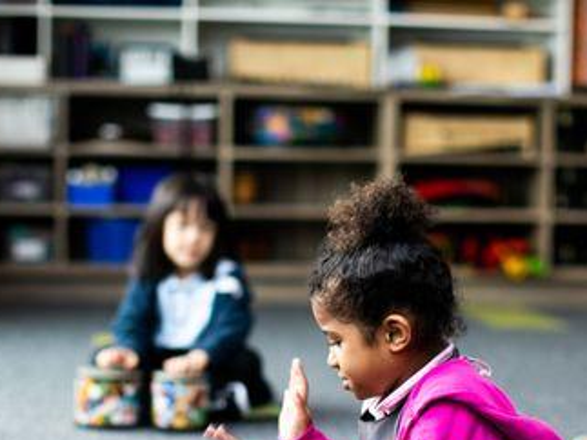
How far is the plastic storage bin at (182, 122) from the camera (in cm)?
614.1
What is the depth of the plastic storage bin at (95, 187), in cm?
618.8
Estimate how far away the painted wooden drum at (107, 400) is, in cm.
338.1
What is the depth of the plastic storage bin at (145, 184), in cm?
625.8
